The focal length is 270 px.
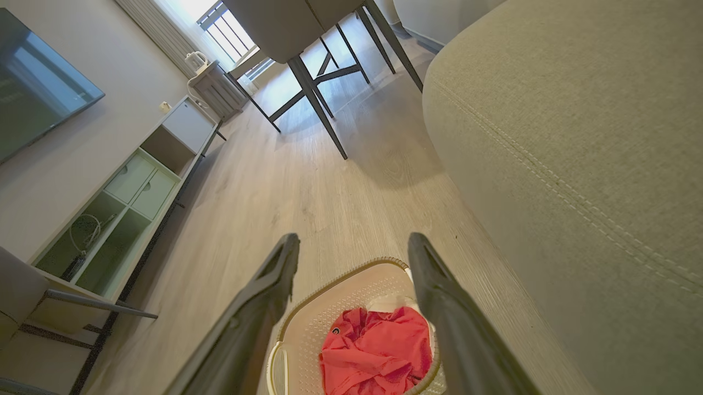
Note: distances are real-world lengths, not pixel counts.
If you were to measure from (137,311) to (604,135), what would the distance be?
1614 millimetres

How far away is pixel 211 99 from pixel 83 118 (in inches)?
47.83

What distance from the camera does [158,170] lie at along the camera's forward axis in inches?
70.20

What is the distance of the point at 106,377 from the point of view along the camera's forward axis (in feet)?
3.76

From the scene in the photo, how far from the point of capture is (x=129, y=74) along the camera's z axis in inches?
91.47

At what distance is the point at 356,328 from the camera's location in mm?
537

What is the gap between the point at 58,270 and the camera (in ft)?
4.50

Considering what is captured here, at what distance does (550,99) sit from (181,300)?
1.41 meters

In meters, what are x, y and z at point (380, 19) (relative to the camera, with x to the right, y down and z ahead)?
(0.103, -0.599, 0.920)

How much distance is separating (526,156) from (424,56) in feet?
4.17

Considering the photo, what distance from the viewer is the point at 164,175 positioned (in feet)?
5.90

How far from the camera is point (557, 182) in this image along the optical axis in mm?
221

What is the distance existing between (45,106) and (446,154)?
2348 mm

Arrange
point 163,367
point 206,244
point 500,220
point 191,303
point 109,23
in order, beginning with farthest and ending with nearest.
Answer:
point 109,23
point 206,244
point 191,303
point 163,367
point 500,220

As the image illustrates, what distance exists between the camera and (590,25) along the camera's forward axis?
24.9cm

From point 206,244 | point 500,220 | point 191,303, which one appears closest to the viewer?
point 500,220

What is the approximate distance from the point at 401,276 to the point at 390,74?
1.22m

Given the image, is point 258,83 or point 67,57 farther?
point 258,83

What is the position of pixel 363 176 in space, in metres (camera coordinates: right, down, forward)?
(0.047, -0.065, 0.967)

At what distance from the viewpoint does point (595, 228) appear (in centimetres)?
19.3

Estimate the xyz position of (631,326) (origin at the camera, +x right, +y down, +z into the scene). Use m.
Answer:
(0.194, 0.090, 0.178)

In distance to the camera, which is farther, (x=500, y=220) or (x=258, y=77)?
(x=258, y=77)

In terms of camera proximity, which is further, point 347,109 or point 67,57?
point 67,57
